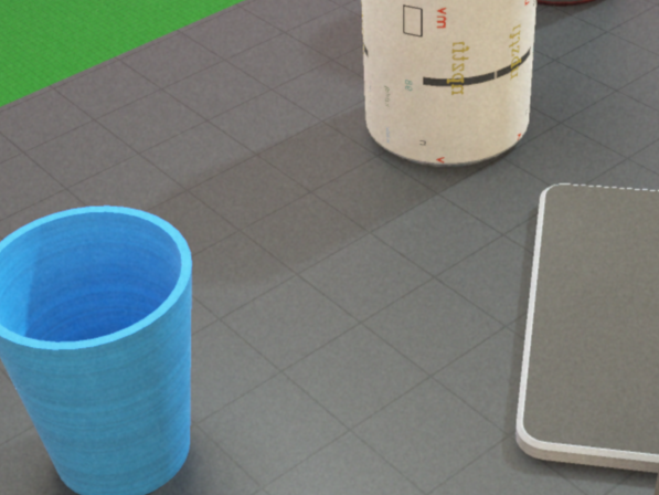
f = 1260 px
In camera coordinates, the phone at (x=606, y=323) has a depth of 46.3 cm.
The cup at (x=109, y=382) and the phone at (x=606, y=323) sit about 18.9 cm from each other.
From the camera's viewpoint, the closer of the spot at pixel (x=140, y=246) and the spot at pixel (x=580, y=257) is the spot at pixel (x=140, y=246).
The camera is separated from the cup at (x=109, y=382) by 37.5 cm.
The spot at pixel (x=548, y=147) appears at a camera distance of 56.4 cm.
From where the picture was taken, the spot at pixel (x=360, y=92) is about 60.7 cm away.
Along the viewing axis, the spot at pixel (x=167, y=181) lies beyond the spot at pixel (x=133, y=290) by 13.3 cm.
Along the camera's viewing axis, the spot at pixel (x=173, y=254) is 40.1 cm out.
